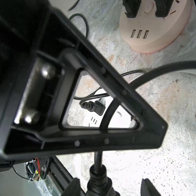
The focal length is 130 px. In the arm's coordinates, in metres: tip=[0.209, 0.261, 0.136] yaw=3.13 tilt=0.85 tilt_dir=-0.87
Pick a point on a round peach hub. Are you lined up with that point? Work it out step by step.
Round peach hub: at (154, 25)
Where the gripper would land if lowered straight down: (109, 186)
Gap right in the picture ~ 0.010 m
Gap up in the picture ~ 0.184 m
Picture right, in the arm's axes = (cos(yaw), sin(yaw)) = (cos(3.13), sin(3.13)) = (-1.000, 0.012)
Picture up, in the arm's axes = (-sin(yaw), cos(yaw)) = (-0.012, -1.000)
Move = gap right * picture right + gap up * picture up = 0.010 * (-1.000, 0.012) + 0.184 * (-0.012, -1.000) = (-0.012, -0.184) m
Goal = tip + move = (0.209, 0.261) + (-0.012, -0.184) = (0.197, 0.077) m
Length of the move = sqrt((-0.012)**2 + (-0.184)**2) = 0.184 m
Lined up (within 0.02 m)? 0.184 >= 0.02, so no
